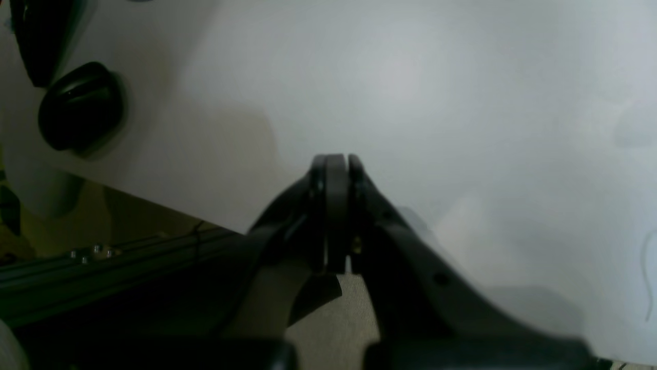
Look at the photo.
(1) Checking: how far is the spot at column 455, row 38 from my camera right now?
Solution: 15.3 cm
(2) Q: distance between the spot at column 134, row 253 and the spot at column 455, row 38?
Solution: 56.0 cm
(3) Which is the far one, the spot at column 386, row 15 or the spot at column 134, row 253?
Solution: The spot at column 134, row 253
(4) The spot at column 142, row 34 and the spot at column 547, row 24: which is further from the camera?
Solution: The spot at column 142, row 34
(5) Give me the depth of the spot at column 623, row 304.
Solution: 12.5 cm
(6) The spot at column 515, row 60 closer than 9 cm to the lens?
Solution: No
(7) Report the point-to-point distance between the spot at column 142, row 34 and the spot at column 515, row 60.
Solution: 31.9 cm
